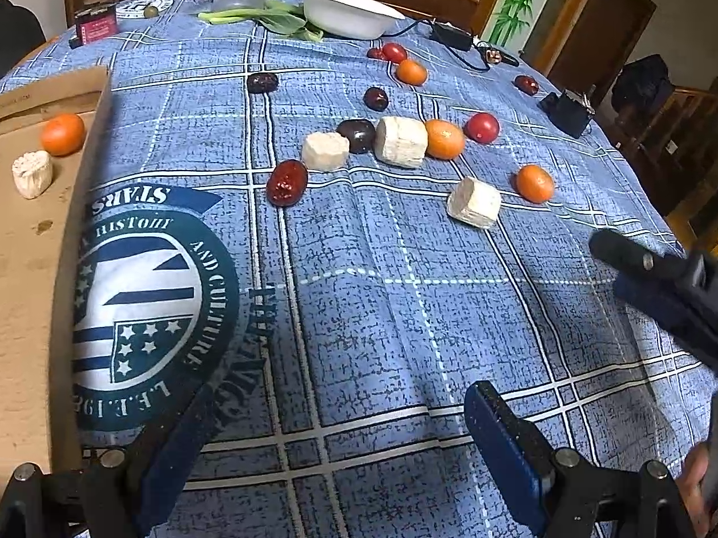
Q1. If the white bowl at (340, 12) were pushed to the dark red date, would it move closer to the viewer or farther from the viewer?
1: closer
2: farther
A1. 1

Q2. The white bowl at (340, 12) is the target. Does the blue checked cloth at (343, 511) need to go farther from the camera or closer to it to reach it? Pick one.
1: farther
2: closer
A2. 1

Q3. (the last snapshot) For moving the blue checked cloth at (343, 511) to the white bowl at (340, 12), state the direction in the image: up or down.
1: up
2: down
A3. 1

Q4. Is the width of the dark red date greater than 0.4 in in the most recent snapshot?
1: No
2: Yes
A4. 2

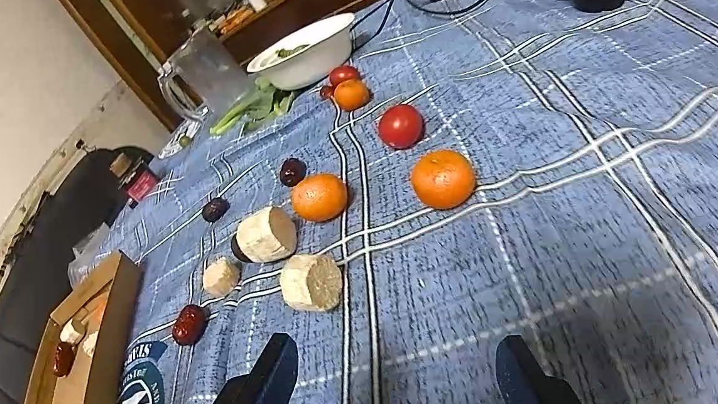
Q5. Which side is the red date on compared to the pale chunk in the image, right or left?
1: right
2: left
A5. 2

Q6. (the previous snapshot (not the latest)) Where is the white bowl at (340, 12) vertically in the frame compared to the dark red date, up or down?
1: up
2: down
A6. 1

